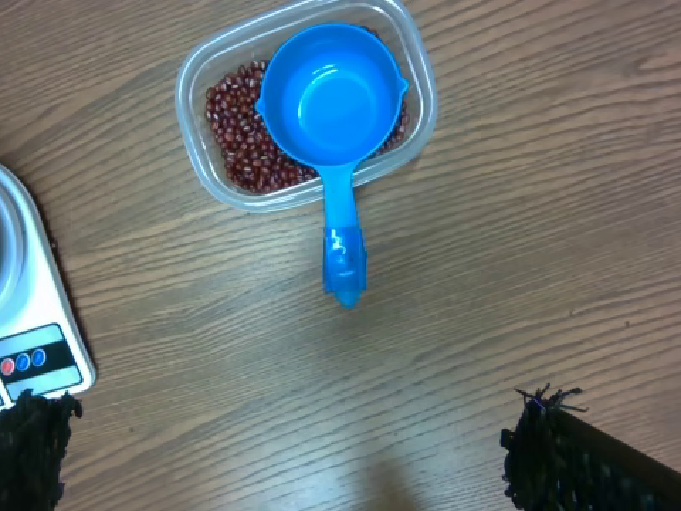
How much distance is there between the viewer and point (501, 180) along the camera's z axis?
1.203ft

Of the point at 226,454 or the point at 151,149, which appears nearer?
the point at 151,149

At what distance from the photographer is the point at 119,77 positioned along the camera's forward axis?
1.145 feet

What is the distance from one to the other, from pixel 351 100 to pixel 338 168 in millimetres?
67

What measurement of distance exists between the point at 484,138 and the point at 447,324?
147 mm

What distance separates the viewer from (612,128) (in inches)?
14.40

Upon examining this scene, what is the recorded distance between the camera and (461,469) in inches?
15.28

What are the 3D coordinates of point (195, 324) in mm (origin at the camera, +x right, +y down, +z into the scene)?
(-120, 57, 370)

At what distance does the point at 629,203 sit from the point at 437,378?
0.650 ft

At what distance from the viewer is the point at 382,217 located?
367 mm

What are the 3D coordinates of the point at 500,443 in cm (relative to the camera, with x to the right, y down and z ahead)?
(12.7, 15.1, 38.3)

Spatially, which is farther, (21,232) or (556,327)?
(556,327)

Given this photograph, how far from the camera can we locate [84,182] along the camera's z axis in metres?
0.356

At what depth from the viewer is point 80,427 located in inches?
14.77

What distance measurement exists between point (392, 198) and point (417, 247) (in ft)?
0.144

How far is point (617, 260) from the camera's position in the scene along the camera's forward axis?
14.76 inches
